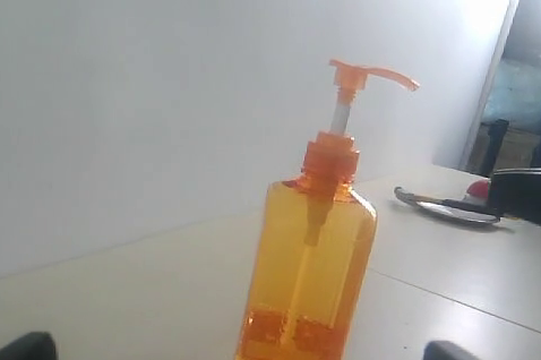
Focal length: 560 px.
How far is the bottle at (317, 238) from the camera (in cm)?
37.2
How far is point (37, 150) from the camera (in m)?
0.592
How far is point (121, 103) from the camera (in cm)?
66.2
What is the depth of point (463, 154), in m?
2.131
